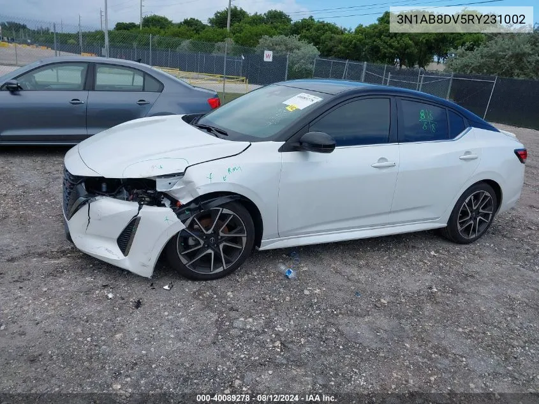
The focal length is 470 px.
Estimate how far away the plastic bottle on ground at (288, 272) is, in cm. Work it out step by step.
Edge pixels: (278, 268), (296, 276)
True span ≈ 16.0 cm
Apparent span = sqrt((296 - 278)^2 + (276 - 268)^2) = 20 px
Distance from the camera = focal length * true span / apparent span = 470 * 16.0 / 20 = 376.0 cm
